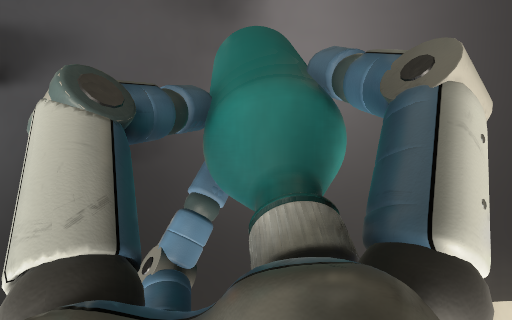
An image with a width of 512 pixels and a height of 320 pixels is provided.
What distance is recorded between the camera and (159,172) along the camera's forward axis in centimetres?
45.8

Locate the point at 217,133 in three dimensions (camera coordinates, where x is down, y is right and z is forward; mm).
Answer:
(-11, -15, 111)

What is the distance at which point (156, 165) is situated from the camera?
449mm

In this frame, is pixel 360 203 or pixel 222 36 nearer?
pixel 222 36

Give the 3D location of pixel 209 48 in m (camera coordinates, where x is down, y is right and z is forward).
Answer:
(-0.138, -0.058, 0.347)

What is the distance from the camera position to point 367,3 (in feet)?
1.073

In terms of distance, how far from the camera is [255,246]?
0.077 meters

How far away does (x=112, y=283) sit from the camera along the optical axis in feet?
0.161

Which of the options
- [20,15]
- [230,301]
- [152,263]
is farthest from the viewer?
[20,15]

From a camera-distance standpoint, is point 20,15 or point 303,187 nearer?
point 303,187

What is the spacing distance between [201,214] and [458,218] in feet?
0.374

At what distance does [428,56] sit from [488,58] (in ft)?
1.365

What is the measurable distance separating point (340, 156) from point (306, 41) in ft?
0.903

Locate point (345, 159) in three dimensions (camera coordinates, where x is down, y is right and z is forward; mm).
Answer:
(-1, 148, 463)

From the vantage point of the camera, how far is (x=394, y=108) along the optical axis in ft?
0.234

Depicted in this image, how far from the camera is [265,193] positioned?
0.092m

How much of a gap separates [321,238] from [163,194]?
455mm

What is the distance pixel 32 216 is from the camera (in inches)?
2.02

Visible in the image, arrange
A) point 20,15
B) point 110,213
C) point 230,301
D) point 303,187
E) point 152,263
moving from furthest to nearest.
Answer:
1. point 20,15
2. point 152,263
3. point 303,187
4. point 110,213
5. point 230,301

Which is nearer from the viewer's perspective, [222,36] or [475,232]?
[475,232]

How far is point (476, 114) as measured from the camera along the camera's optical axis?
63 millimetres

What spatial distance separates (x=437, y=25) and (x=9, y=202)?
0.700 meters

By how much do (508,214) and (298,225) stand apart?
712 millimetres
